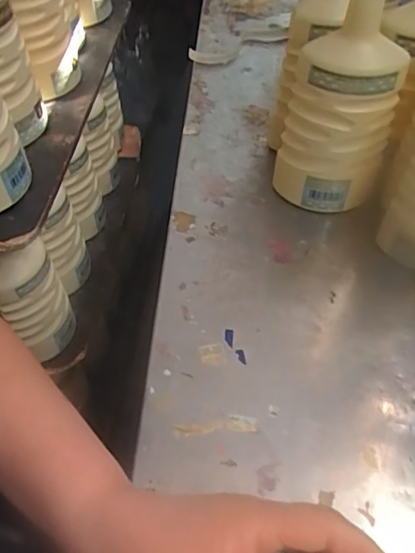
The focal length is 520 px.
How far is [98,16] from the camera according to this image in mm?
759

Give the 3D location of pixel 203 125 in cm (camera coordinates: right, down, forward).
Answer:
(-0.6, -20.0, 67.6)

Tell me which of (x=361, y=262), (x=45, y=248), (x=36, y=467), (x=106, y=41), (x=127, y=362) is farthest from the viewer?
(x=127, y=362)

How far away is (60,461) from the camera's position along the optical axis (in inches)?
11.40

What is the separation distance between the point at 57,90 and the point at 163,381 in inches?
16.86

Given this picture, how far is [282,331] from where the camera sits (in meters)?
0.48

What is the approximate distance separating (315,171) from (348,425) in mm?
265

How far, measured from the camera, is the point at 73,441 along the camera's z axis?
0.31 metres

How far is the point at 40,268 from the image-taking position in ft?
2.11

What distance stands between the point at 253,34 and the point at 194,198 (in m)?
0.38

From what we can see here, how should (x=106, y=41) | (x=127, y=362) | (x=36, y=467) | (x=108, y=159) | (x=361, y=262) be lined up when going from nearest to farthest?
1. (x=36, y=467)
2. (x=361, y=262)
3. (x=106, y=41)
4. (x=108, y=159)
5. (x=127, y=362)

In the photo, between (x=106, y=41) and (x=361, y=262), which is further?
(x=106, y=41)

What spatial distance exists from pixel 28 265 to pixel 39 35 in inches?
10.94

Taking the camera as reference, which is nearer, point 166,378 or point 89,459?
point 89,459

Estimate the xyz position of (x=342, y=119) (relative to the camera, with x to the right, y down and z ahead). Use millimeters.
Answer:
(129, -151, 498)

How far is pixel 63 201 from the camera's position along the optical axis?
2.354ft

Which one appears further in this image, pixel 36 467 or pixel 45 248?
pixel 45 248

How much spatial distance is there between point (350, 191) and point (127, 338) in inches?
25.53

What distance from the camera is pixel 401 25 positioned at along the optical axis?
53.4cm

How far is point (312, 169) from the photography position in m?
0.55

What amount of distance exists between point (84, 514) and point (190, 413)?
0.17m

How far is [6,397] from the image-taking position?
0.32 m

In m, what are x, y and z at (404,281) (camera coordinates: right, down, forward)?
(0.198, 0.004, 0.532)
